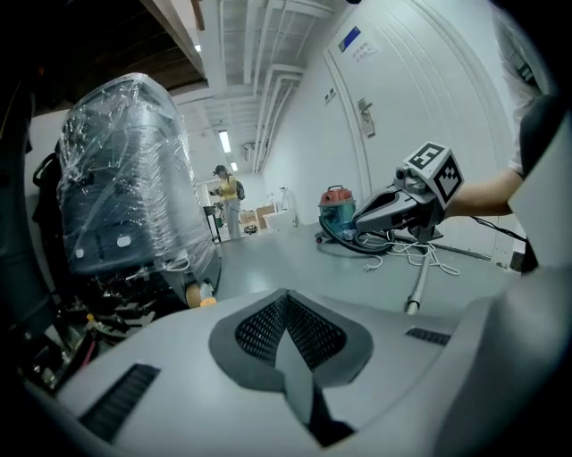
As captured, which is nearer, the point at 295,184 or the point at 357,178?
the point at 357,178

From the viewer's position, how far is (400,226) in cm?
16.9

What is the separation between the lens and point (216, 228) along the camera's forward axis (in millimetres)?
2350

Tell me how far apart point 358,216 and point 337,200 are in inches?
33.75

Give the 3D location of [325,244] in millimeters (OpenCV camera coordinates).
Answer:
(349, 165, 1157)

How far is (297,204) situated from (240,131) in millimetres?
2724

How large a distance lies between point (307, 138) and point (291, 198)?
1.538 m

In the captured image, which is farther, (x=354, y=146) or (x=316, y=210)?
(x=316, y=210)

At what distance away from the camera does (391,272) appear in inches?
21.77

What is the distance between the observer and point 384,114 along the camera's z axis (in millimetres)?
681

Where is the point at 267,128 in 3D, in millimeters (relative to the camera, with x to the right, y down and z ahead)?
(-456, -2389, 2901)

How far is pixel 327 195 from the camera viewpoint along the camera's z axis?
1.054m

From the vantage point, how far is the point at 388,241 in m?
0.788

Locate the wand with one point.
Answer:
[416,291]

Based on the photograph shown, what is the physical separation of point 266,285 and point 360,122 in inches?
56.30

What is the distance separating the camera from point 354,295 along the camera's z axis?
0.485m

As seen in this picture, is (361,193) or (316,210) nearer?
(361,193)

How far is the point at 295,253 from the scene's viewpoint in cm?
106.1
